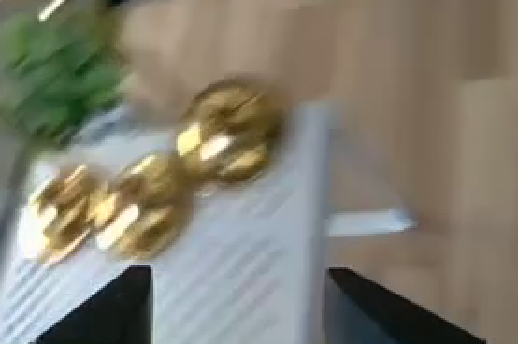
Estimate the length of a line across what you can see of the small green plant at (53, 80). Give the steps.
Actual size ≈ 10.4 cm
Opposite edges: (4, 80), (118, 80)
Size in pixels = 118 - 4 = 114 px
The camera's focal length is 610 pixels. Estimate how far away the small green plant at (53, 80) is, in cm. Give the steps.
Depth = focal length · actual size / size in pixels = 610 · 10.4 / 114 = 55.6 cm
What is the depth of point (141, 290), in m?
0.096
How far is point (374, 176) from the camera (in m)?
0.458
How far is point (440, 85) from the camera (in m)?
0.457
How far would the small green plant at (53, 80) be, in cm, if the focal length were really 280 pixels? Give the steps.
Depth = focal length · actual size / size in pixels = 280 · 10.4 / 114 = 25.5 cm
